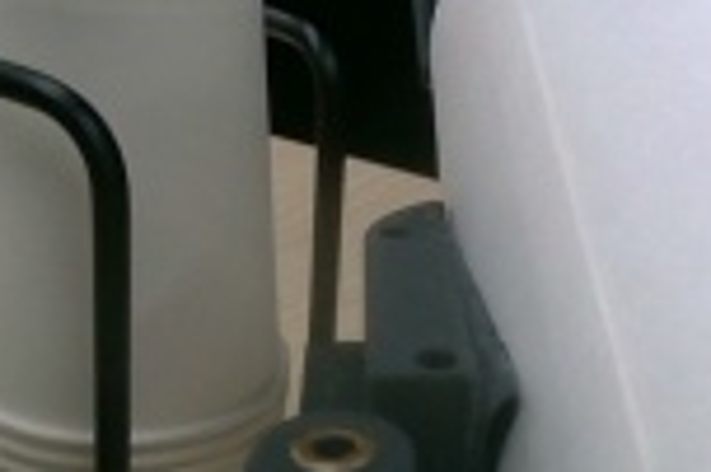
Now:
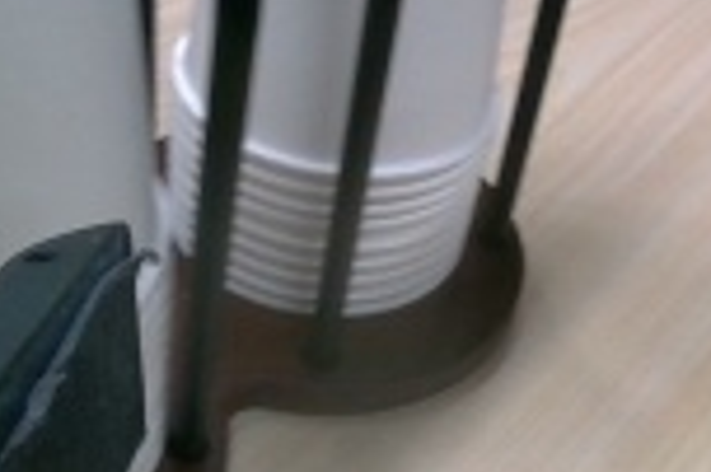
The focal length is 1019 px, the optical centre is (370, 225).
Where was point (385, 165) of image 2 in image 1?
[150, 429]
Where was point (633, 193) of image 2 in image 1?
hidden
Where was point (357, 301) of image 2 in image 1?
out of view
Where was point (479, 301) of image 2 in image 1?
out of view
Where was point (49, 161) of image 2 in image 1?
out of view
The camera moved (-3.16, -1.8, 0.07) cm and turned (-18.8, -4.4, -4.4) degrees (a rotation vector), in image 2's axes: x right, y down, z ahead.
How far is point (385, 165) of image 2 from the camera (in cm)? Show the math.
Same point in image 1: (150, 429)
Lens distortion: small
Corrected for the turn = (150, 429) rotated by (18.8, 4.4, 4.4) degrees = (231, 77)
Disparity in x = 231 − 385 = -154 px
Pixels from centre = 231 − 370 = -139 px
Depth = (focal length × move right − pixels from centre × move ahead) / disparity = (1019 × (-3.16) − (-139) × 0.07) / (-154) = (-3220.04 − (-9.73)) / (-154) = -3210.31 / (-154) = 20.8 cm
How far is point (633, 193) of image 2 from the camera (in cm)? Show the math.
Same point in image 1: hidden, so can't triangulate
Estimated depth ≈ 31.4 cm
